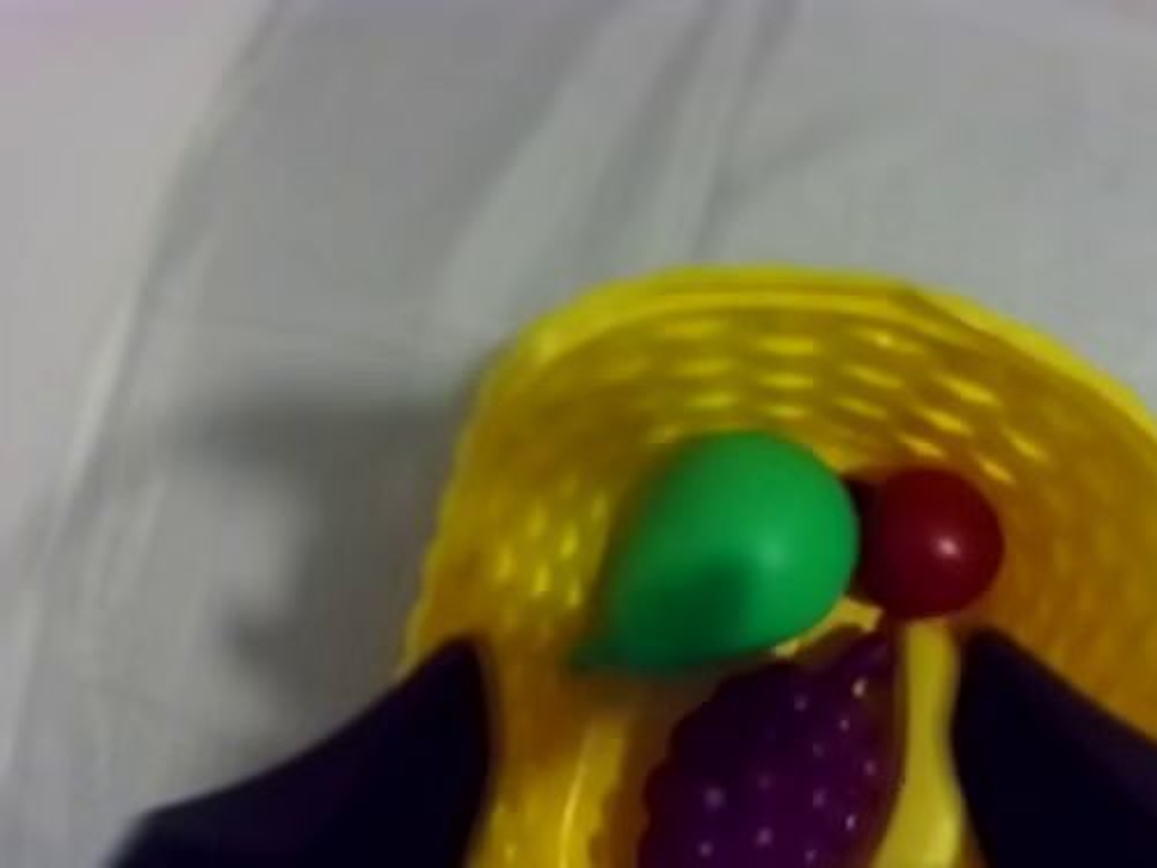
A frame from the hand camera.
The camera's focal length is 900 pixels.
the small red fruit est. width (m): 0.048
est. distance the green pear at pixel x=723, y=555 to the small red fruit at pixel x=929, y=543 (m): 0.066
